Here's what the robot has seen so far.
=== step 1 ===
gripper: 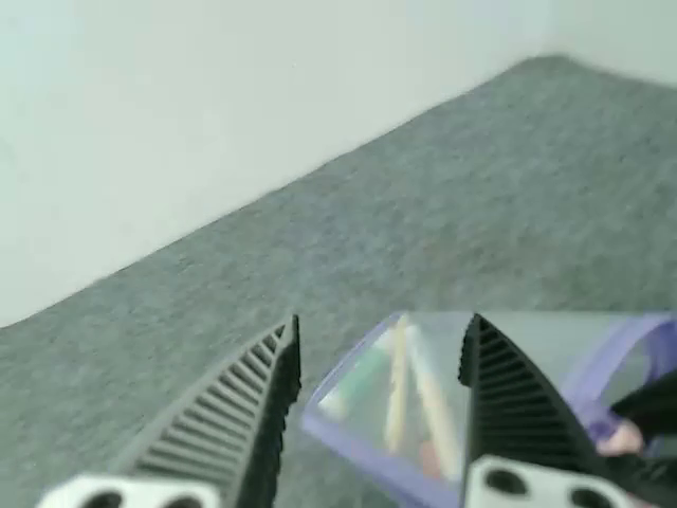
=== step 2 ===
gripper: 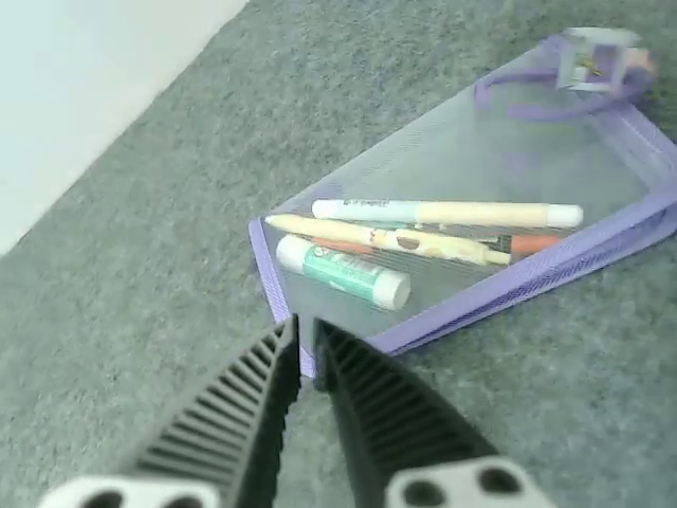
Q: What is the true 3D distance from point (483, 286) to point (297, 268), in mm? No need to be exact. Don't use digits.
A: one hundred eleven millimetres
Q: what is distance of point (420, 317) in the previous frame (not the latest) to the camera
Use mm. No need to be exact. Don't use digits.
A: three hundred ninety-seven millimetres
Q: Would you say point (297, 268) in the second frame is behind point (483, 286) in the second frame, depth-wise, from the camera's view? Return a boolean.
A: true
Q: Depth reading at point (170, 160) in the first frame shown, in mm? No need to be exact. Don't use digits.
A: four hundred ninety millimetres
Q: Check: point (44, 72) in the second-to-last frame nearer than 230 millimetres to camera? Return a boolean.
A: false
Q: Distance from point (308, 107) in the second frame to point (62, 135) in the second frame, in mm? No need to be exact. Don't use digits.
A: two hundred thirty-nine millimetres
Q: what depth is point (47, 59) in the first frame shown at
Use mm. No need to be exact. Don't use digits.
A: three hundred eighty-six millimetres
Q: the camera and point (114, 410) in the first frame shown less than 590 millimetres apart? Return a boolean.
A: true
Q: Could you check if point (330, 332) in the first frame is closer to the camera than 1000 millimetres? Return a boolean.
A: true
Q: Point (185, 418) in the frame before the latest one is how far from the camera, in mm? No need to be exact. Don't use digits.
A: ninety-one millimetres
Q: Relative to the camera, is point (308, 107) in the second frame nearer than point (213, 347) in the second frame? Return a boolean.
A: false
